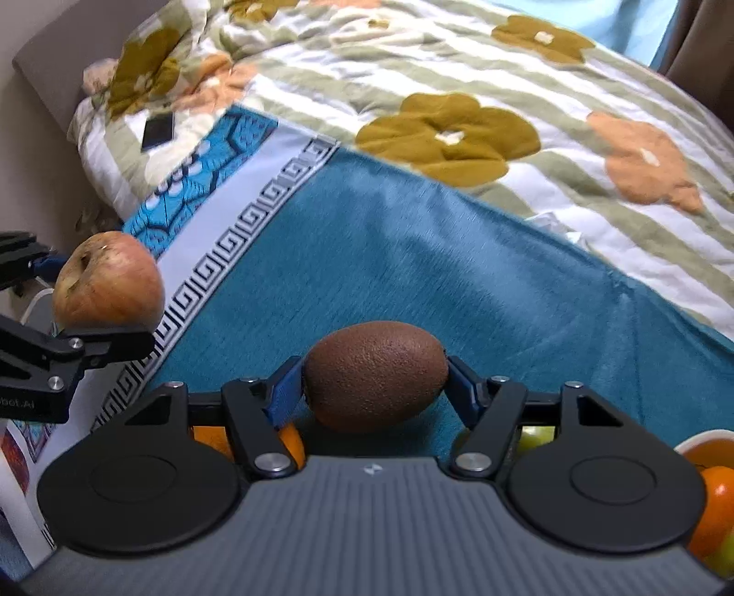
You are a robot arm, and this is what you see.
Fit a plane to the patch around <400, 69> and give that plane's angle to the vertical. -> 88°
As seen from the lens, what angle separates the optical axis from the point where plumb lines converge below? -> 24°
